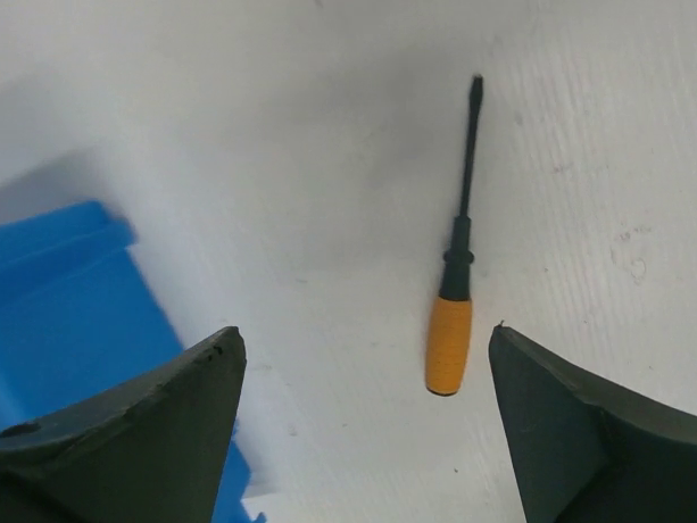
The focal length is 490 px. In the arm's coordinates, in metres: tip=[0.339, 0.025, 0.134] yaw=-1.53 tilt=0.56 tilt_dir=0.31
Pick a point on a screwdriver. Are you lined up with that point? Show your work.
Screwdriver: pixel (450, 324)
Spot straight below the gripper: (407, 233)
Gap right in the picture ≈ 0.024 m
Gap up in the picture ≈ -0.042 m
Picture right, in the arm's axes = (cos(yaw), sin(yaw)) = (cos(-1.53), sin(-1.53)) = (0.041, -0.999)
Picture up, in the arm's axes = (-sin(yaw), cos(yaw)) = (0.999, 0.041)
Move = gap right × picture right + gap up × picture up = 0.024 × (0.041, -0.999) + (-0.042) × (0.999, 0.041) = (-0.041, -0.026) m
Goal = tip + move = (0.339, 0.025) + (-0.041, -0.026) = (0.298, -0.001) m
Length of the move = √((-0.041)² + (-0.026)²) = 0.049 m
Lined up (within 0.02 m)? 0.049 ≥ 0.02, so no
